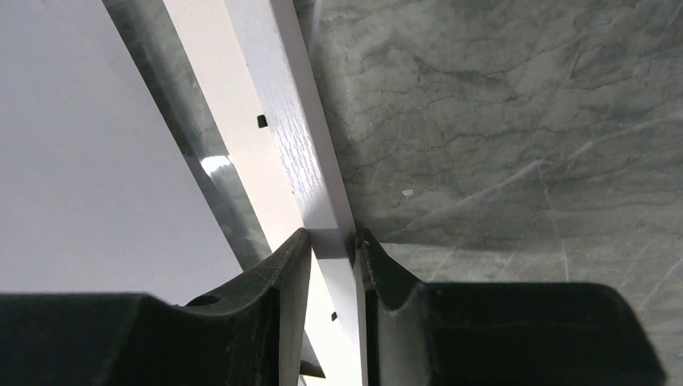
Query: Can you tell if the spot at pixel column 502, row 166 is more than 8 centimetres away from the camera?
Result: yes
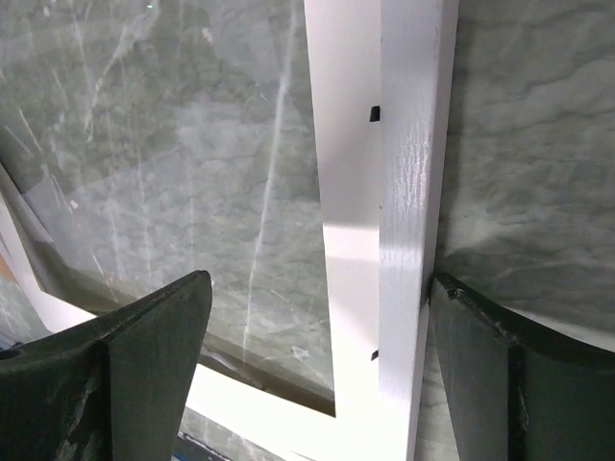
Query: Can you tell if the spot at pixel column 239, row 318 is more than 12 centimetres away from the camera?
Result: yes
